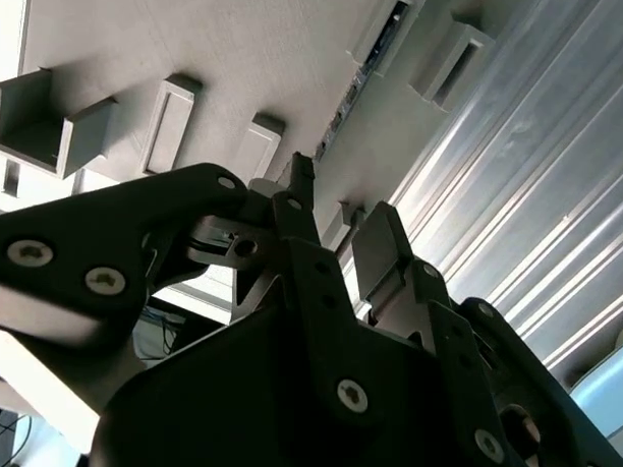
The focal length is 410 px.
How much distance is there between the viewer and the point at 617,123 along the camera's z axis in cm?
21.5

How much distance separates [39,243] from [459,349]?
3.40 inches

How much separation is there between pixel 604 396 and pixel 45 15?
15.97 inches

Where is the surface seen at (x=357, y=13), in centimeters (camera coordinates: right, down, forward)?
(2.2, -10.4, 18.7)

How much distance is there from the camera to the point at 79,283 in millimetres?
66

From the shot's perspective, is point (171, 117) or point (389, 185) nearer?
point (171, 117)

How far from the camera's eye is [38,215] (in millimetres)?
73

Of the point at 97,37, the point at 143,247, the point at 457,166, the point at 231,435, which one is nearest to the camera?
the point at 231,435

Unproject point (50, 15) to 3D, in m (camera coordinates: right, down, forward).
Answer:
(-0.127, -0.106, 0.192)

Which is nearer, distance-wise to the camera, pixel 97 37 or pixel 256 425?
pixel 256 425

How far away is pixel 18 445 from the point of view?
1797 mm

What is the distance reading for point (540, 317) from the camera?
29.0 cm

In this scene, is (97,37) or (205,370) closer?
(205,370)

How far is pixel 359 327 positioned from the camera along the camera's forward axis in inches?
3.44

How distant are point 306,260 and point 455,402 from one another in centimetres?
4.1

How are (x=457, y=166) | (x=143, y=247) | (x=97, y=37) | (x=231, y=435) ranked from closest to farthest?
(x=231, y=435)
(x=143, y=247)
(x=97, y=37)
(x=457, y=166)

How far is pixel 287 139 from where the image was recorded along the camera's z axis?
221 millimetres

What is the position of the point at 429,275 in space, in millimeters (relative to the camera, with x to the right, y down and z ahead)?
(36, 13, 124)

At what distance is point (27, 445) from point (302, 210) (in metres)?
2.230

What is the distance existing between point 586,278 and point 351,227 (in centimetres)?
17.3

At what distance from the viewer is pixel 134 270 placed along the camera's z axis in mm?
73

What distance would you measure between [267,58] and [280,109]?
0.085 feet

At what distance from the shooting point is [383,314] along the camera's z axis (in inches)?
4.99
